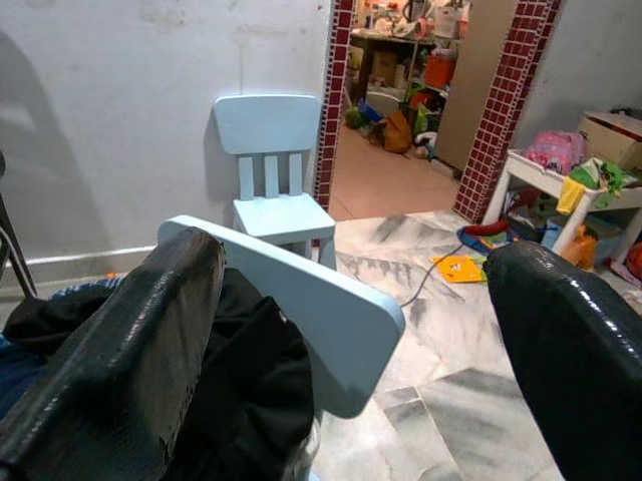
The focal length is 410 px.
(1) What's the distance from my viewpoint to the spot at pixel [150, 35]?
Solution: 116.6 centimeters
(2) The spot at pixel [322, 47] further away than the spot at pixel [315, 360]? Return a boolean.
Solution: true
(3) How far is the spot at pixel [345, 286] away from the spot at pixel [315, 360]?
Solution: 11.4 centimeters
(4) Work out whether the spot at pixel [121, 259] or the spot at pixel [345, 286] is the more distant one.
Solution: the spot at pixel [121, 259]
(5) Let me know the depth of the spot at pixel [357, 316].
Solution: 47.4 centimeters
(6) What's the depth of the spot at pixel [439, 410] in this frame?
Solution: 109.6 centimeters
